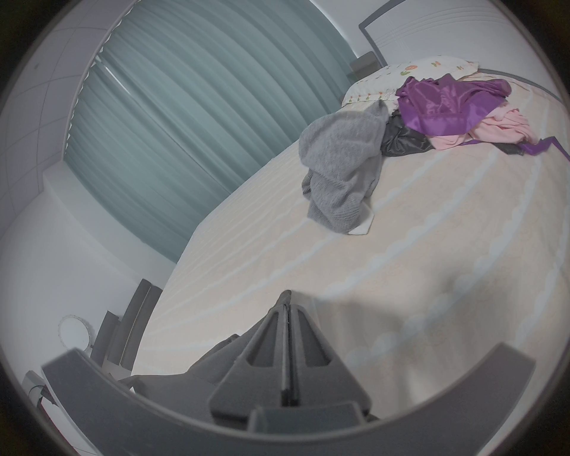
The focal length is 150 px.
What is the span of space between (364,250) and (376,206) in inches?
2.99

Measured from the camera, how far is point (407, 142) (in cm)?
21.1

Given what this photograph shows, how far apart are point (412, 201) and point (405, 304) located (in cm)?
13.5

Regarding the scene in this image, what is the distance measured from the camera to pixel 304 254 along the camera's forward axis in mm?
240

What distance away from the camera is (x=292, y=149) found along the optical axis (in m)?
0.818

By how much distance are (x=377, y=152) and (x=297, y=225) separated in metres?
0.205

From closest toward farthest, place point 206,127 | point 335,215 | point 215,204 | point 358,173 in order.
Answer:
point 335,215, point 358,173, point 206,127, point 215,204

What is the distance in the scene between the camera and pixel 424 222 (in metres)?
0.142

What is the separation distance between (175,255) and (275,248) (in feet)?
8.019

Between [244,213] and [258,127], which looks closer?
[244,213]

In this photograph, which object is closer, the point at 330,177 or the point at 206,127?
the point at 330,177

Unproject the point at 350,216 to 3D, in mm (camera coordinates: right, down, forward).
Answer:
(83, -14, 184)

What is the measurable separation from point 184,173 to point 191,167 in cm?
11.6

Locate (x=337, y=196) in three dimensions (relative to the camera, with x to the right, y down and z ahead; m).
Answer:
(0.067, -0.040, 0.188)

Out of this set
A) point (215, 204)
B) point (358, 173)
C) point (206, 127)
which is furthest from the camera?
point (215, 204)

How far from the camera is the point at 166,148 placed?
3.822ft

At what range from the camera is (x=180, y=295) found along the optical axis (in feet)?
1.581

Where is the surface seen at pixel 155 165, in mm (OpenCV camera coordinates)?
(-1359, -653, 1250)

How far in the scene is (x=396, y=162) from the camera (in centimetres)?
23.1

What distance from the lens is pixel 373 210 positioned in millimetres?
206

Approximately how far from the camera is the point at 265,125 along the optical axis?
1161 millimetres

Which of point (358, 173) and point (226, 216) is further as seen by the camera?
point (226, 216)

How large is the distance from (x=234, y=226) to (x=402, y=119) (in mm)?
575
